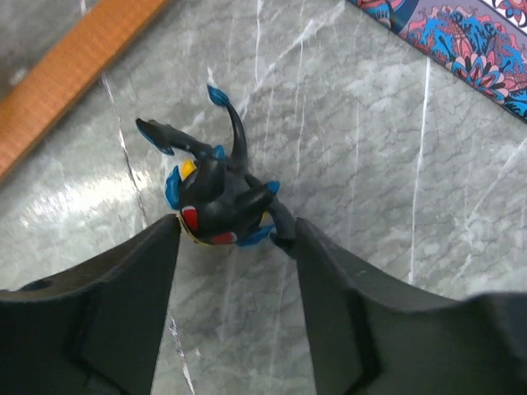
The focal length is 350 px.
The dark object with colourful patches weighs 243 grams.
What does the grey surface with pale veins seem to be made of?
Marble or similar stone
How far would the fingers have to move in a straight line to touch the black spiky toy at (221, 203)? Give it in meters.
Looks like 0.018 m.
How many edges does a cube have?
A cube has twelve edges.
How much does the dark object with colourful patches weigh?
It weighs 243 grams.
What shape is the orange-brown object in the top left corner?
A long, straight strip
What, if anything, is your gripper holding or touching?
Your fingertips are right by the dark object with bent limbs and may be touching it, but it isn't clear that they are gripping it.
